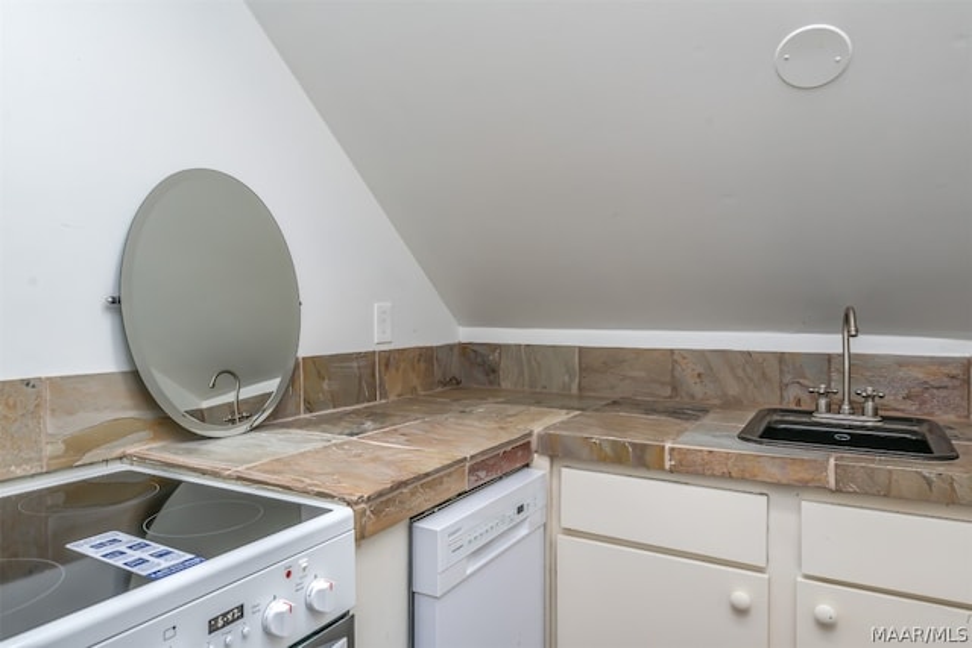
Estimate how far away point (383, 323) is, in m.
1.90
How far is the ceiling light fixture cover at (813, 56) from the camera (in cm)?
117.7
